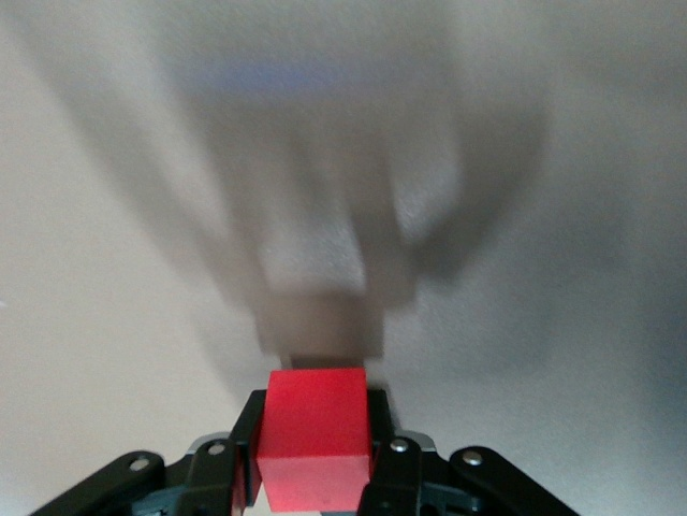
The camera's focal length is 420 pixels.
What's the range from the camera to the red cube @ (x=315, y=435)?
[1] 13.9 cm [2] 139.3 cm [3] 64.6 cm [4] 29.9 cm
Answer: 1
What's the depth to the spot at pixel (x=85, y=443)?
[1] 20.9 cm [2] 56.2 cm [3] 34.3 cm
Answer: 1
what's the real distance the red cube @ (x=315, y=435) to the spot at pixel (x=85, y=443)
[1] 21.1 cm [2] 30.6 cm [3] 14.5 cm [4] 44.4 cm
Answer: 3
